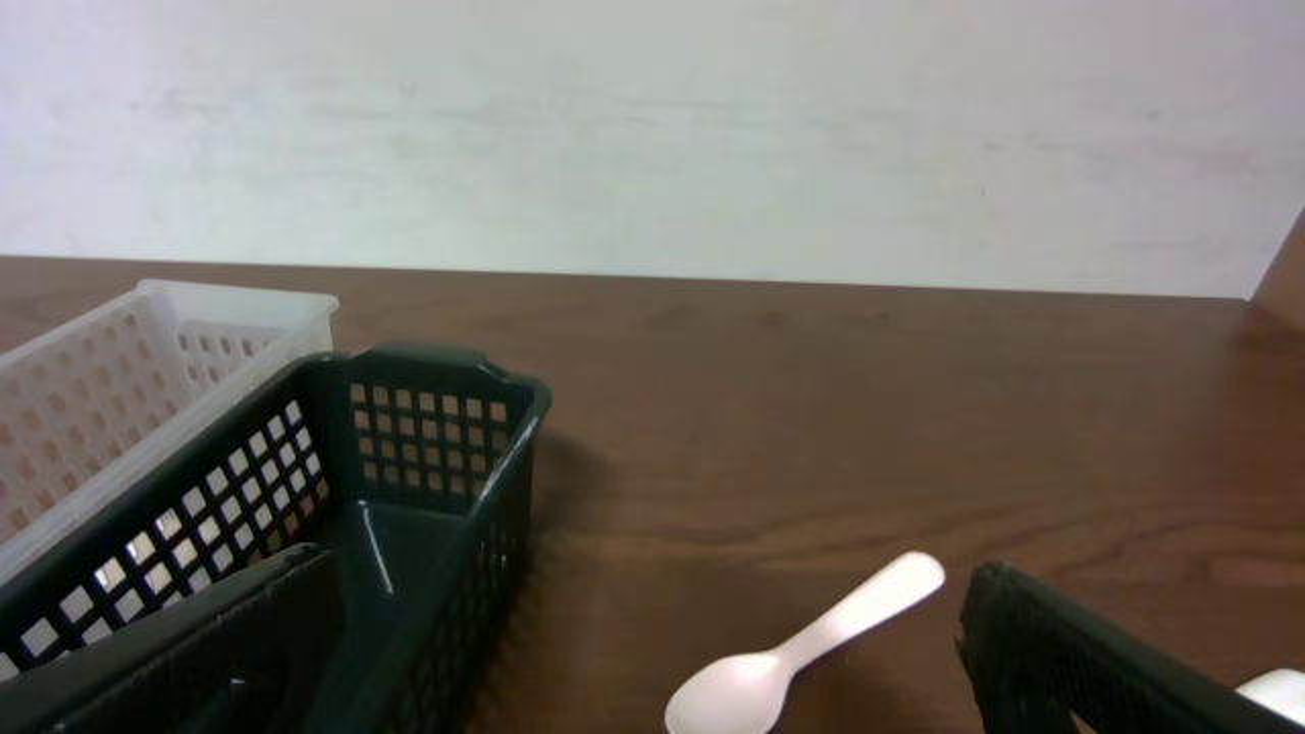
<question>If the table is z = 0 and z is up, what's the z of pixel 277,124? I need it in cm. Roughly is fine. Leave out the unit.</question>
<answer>13</answer>
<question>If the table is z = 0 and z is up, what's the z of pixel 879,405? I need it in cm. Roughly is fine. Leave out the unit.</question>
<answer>0</answer>
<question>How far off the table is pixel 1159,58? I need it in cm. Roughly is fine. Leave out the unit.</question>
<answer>20</answer>
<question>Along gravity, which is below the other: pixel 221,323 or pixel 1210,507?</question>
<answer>pixel 1210,507</answer>
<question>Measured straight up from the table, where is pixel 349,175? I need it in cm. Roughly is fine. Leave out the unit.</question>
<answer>9</answer>
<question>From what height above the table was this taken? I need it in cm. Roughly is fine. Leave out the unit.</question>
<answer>24</answer>
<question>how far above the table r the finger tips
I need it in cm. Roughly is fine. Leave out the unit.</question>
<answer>17</answer>
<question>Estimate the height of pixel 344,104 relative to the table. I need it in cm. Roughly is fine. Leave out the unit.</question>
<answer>15</answer>
